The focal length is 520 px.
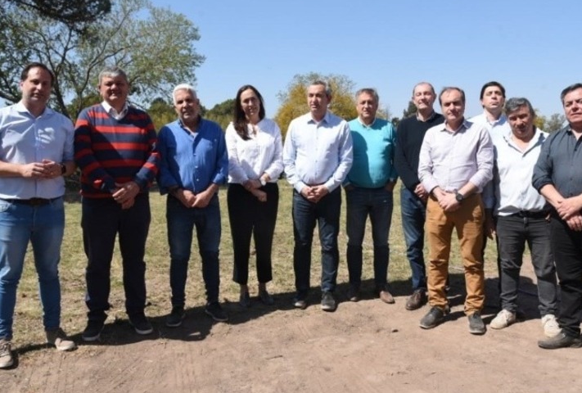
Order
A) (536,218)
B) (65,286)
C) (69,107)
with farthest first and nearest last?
(69,107) > (65,286) > (536,218)

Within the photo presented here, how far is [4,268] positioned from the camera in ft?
13.5

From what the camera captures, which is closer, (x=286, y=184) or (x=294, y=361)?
(x=294, y=361)

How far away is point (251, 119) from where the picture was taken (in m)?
5.37

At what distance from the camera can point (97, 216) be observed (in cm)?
446

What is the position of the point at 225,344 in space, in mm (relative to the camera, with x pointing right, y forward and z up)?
(-583, 4594, -1315)

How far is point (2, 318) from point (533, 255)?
184 inches

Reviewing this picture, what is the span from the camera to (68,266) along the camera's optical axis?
7462 mm

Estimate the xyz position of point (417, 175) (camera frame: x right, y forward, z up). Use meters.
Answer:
(1.28, 5.25, 0.21)

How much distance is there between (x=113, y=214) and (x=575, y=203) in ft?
12.6

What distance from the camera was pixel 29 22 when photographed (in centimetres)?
2283

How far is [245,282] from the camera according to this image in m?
5.59

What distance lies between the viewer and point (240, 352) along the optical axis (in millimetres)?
4415

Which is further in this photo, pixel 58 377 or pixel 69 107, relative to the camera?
pixel 69 107

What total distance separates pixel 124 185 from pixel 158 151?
509 mm

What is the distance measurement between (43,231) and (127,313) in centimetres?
121

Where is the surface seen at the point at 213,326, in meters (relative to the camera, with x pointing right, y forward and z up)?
(-0.76, 5.03, -1.27)

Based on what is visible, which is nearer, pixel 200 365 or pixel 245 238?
pixel 200 365

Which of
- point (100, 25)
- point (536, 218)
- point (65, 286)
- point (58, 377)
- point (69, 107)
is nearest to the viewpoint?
point (58, 377)

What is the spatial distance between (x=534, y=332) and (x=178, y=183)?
359 cm

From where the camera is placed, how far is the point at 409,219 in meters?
5.50

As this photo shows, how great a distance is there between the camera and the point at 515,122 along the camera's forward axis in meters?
4.74

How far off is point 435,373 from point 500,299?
158cm
